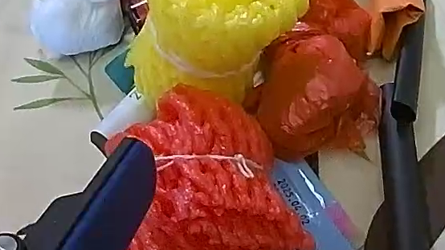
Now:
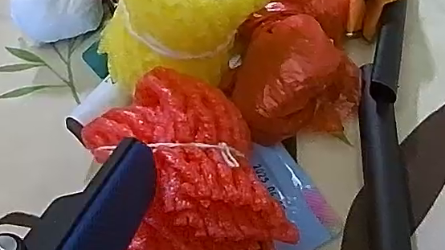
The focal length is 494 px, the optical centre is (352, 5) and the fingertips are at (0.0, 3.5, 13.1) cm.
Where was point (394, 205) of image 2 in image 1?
[413, 220]
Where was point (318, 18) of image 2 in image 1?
[341, 39]
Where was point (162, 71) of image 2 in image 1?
[183, 87]
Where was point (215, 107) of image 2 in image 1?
[232, 120]
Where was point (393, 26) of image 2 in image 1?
[412, 47]
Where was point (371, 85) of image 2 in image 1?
[392, 104]
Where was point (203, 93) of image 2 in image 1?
[221, 107]
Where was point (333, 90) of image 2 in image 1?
[355, 109]
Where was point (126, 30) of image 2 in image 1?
[153, 48]
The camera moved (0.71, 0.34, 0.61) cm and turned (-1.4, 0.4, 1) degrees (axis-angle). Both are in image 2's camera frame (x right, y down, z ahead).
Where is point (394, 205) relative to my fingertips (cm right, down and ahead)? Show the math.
Match in image 1: (413, 220)
Lens distortion: too large to triangulate
Estimated depth ≈ 15.3 cm
Right of the camera ≈ 1.4 cm
Down from the camera ≈ 6.6 cm
Offset = (right, down, depth) - fingertips = (1.4, 6.6, 15.3) - (0.0, 3.5, 13.1) = (1.4, 3.1, 2.2) cm
Between the fingers? no
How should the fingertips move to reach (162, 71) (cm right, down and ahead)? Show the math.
Match in image 1: (183, 87)
Lens distortion: too large to triangulate
Estimated depth ≈ 14.2 cm
Right of the camera ≈ -5.8 cm
Down from the camera ≈ 2.0 cm
Offset = (right, down, depth) - fingertips = (-5.8, 2.0, 14.2) - (0.0, 3.5, 13.1) = (-5.8, -1.5, 1.1) cm
Between the fingers? no
